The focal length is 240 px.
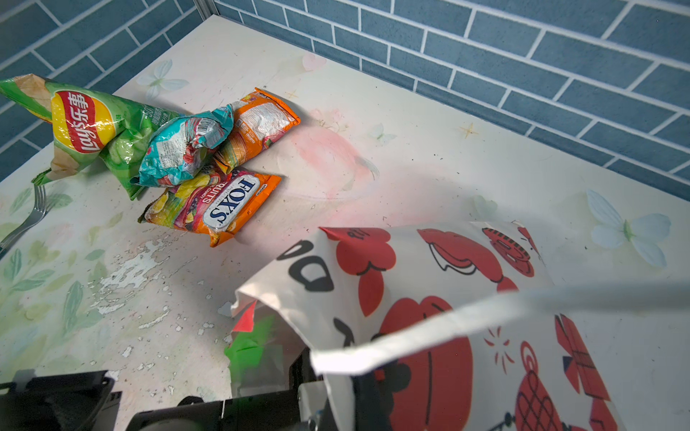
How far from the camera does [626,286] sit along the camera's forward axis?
1.005 ft

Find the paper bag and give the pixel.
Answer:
[429,261]

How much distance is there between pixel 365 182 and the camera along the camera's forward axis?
383mm

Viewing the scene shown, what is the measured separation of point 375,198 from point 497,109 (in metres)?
0.27

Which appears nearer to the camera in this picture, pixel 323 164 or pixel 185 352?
pixel 185 352

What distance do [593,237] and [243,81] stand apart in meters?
0.64

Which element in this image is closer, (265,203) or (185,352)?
(185,352)

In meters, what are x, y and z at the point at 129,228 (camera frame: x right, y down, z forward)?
(-0.341, 0.003, 0.372)

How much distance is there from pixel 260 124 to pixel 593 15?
0.44m

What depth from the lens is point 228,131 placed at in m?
0.35

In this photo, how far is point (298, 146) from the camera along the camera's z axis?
1.367ft

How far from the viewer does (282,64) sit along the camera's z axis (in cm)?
50.3

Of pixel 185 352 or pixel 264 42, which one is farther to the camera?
pixel 264 42

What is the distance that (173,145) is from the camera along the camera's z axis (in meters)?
0.33

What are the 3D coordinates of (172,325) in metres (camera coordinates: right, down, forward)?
(-0.231, 0.121, 0.313)

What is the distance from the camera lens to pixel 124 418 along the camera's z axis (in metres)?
0.28

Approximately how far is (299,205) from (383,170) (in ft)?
0.47

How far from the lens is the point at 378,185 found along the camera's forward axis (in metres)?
0.38
